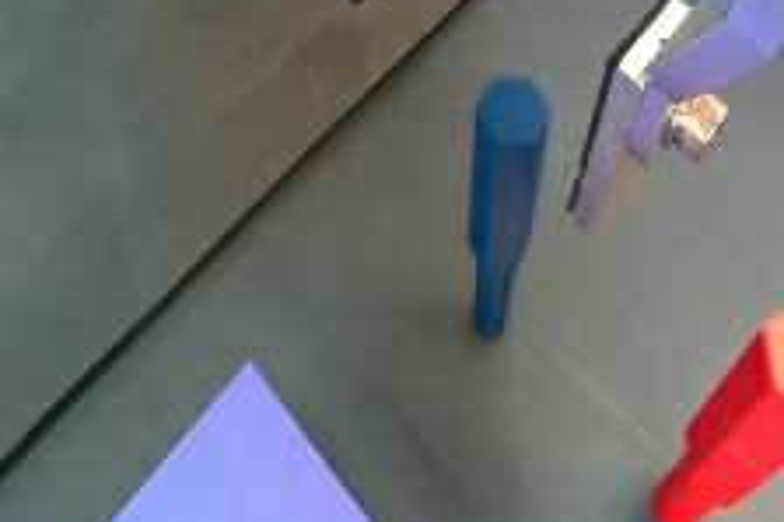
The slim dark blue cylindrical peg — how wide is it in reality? 1.9 centimeters or so.
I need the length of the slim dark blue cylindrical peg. Approximately 9.7 centimeters.
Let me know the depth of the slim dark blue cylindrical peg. It's roughly 16.1 centimeters from the lens.
